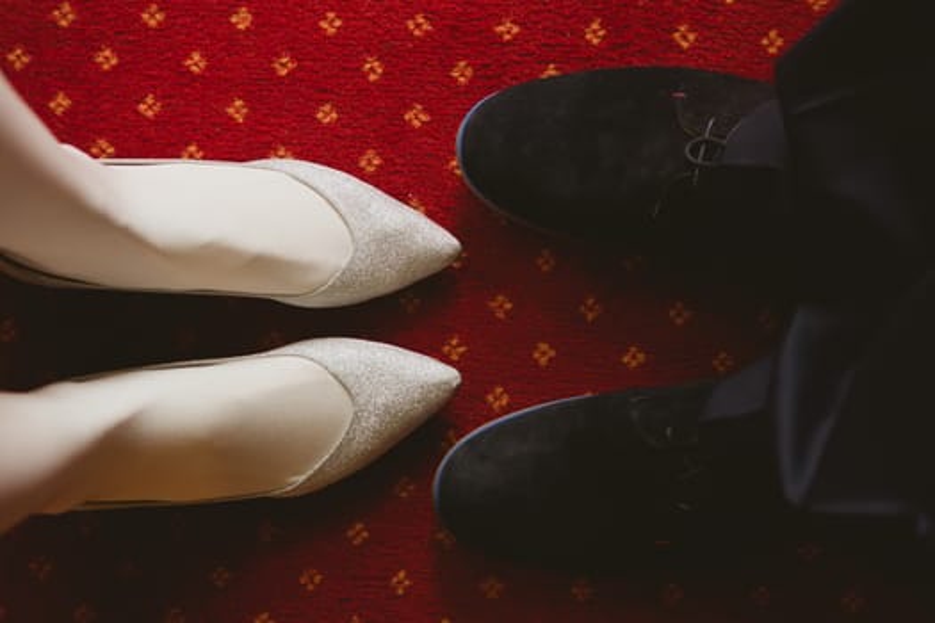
How long is the glitter toe cap near x=373, y=237, measured along its longest visible side?
A. 44 centimetres
B. 18 centimetres
C. 12 centimetres
D. 28 centimetres
-> C.
how long is the thing, the laced bow on shoe near x=693, y=153
A. 22 centimetres
B. 3 centimetres
C. 6 centimetres
D. 12 centimetres
-> C.
Distance, the black suede dress shoe near x=609, y=483 to the glitter toe cap near x=373, y=237?
A. 9 centimetres
B. 13 centimetres
C. 20 centimetres
-> C.
I need the width of the white high heel shoe near x=332, y=460.
A. 4 centimetres
B. 8 centimetres
C. 1 centimetre
D. 2 centimetres
-> B.
Check whether the glitter toe cap near x=373, y=237 measures more than 5 centimetres from side to side.
A. Yes
B. No
-> A.
Would you mind estimating how wide the black suede dress shoe near x=609, y=483 is?
A. 20 centimetres
B. 10 centimetres
-> B.
Can you tell how far the black suede dress shoe near x=609, y=483 is from the camera?
A. 26 centimetres
B. 70 centimetres
C. 16 centimetres
D. 43 centimetres
-> B.
